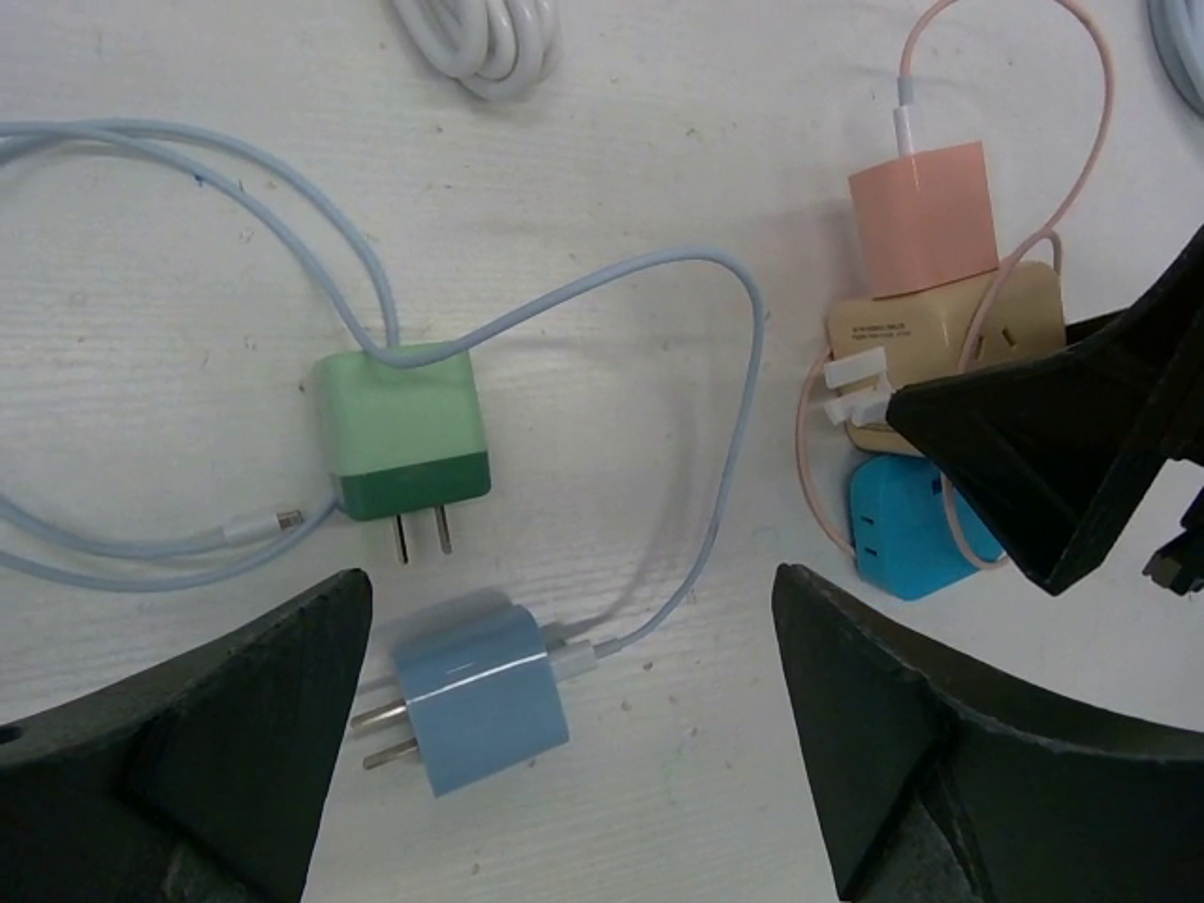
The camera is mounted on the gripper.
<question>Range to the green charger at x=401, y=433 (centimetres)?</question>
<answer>19.4 centimetres</answer>
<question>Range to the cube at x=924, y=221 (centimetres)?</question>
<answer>23.4 centimetres</answer>
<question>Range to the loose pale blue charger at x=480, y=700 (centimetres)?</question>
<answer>20.5 centimetres</answer>
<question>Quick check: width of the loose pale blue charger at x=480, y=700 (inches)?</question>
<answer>1.6 inches</answer>
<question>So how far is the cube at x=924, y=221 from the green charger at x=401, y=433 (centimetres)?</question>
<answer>17.5 centimetres</answer>
